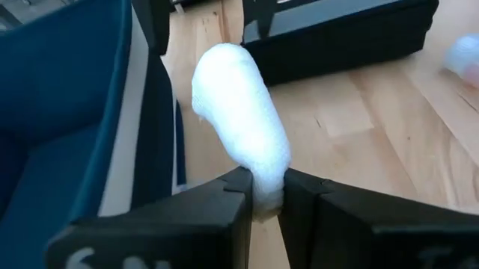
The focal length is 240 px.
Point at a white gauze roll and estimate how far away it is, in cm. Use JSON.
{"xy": [232, 101], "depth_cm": 9.9}
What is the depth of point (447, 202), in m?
0.170
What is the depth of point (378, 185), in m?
0.190
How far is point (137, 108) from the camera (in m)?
0.164
